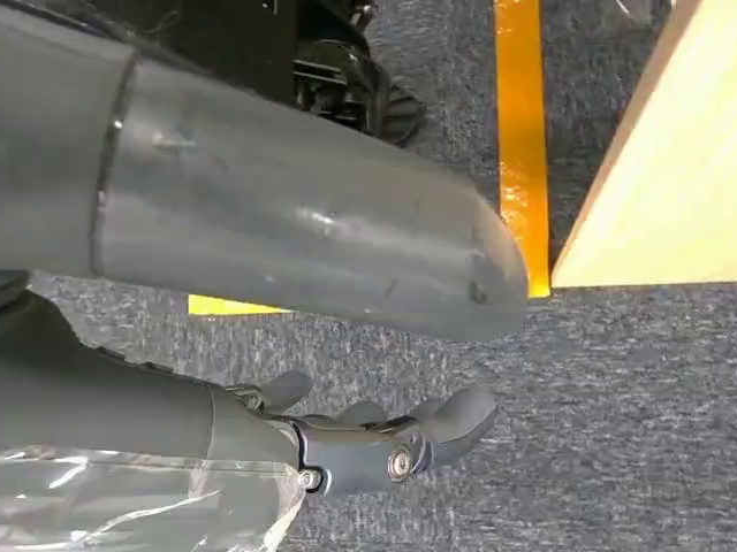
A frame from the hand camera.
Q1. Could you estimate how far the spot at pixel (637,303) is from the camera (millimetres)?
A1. 638 mm

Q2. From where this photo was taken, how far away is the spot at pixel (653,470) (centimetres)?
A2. 61.3 cm

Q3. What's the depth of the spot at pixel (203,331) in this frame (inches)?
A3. 30.6 in

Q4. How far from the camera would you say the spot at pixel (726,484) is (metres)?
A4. 0.598 m

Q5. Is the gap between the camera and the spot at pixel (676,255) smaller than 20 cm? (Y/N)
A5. N

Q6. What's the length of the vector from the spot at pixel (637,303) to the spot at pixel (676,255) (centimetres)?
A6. 16.6 cm

